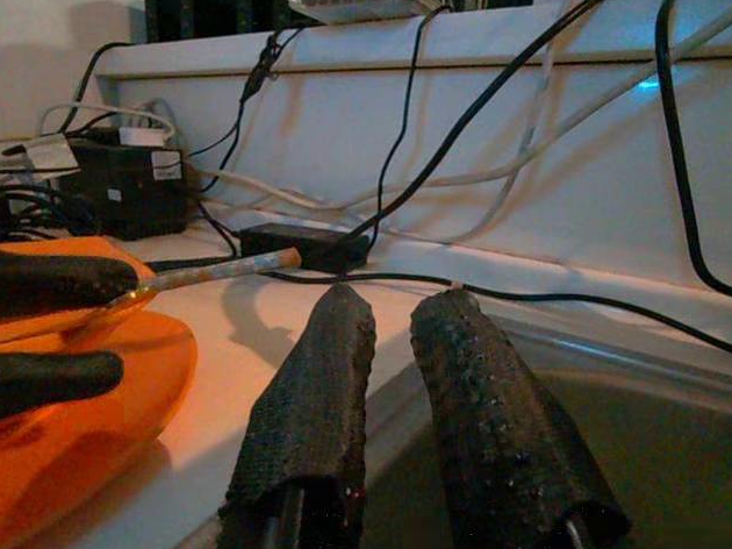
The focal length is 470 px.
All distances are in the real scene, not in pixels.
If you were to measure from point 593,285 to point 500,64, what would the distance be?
196mm

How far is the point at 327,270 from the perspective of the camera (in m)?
0.463

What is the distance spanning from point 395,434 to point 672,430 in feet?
0.585

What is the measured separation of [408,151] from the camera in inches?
17.08

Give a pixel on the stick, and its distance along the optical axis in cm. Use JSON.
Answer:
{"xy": [216, 271], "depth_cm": 19.8}

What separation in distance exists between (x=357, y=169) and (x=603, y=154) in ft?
0.744

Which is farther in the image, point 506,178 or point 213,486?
point 506,178

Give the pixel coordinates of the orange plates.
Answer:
(99, 403)

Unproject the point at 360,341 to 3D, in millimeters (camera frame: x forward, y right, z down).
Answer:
(83, -1, 12)

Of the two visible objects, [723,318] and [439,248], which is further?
[439,248]

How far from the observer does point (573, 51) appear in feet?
1.100

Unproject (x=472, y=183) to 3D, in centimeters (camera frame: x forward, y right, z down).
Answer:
(38.3, 8.7, -7.6)

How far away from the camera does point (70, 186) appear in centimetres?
55.3

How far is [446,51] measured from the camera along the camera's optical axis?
15.41 inches

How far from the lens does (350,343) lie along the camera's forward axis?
0.080 metres

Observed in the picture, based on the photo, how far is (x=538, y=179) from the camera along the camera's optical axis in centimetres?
38.2

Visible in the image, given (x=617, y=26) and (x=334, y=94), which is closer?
(x=617, y=26)

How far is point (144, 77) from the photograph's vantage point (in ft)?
2.131

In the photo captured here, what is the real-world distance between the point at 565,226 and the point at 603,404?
15.3 centimetres
